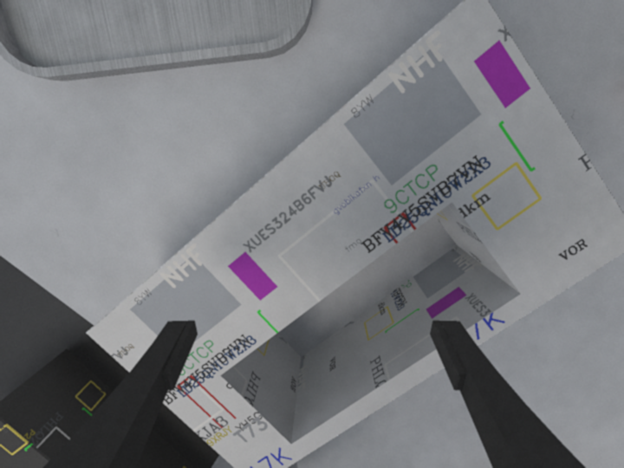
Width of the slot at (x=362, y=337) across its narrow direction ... 5.1cm
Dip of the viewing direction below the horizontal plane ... 75 degrees
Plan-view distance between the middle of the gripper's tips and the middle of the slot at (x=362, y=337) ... 3.1cm
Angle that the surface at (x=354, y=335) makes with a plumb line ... 0 degrees
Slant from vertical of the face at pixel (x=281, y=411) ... 0 degrees
